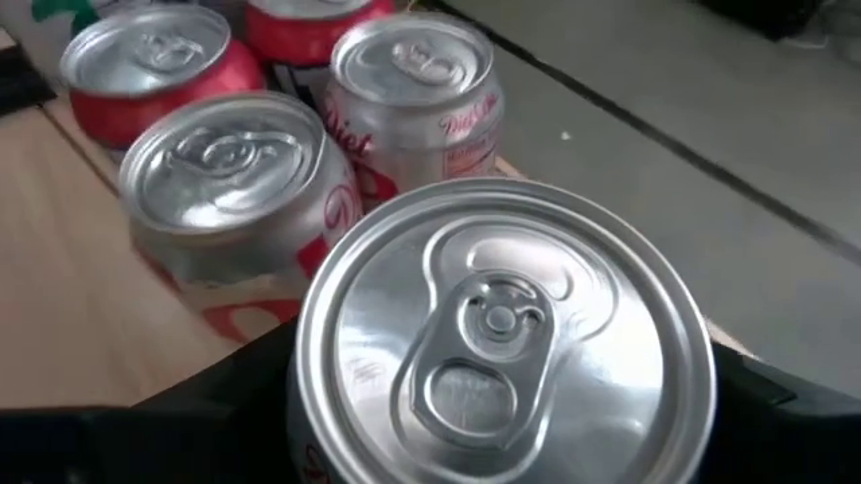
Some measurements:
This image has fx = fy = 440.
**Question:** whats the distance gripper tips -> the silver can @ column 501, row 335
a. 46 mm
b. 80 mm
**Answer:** a.

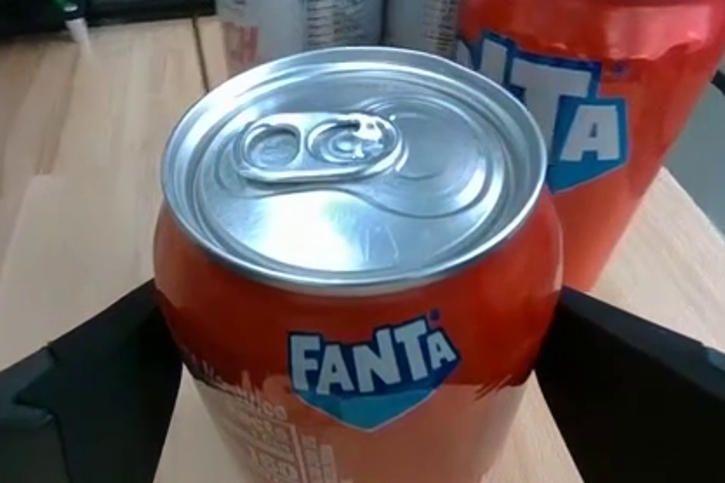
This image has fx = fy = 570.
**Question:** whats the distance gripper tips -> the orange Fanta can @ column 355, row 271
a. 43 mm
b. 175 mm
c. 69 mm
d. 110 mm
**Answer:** a.

